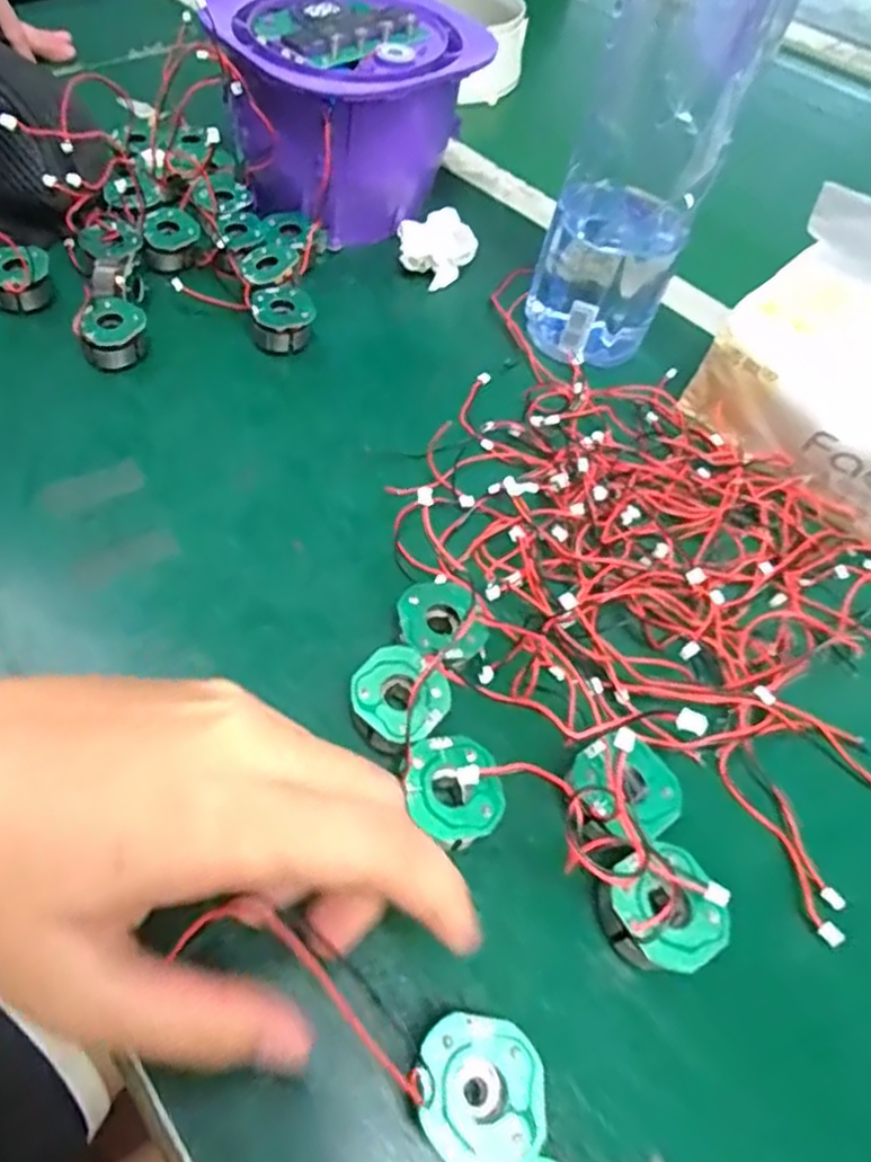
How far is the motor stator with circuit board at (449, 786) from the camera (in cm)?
24.3
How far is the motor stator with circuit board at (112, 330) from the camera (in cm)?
36.6
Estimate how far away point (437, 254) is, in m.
0.417
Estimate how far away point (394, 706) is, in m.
0.247
